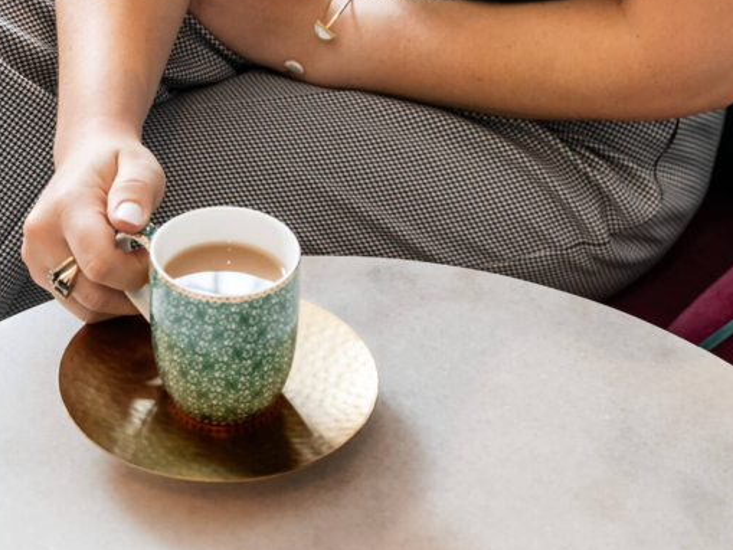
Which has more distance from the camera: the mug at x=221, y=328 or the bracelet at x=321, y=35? bracelet
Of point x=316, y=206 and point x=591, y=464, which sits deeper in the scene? point x=316, y=206
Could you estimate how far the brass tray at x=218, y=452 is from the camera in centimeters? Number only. 78.7
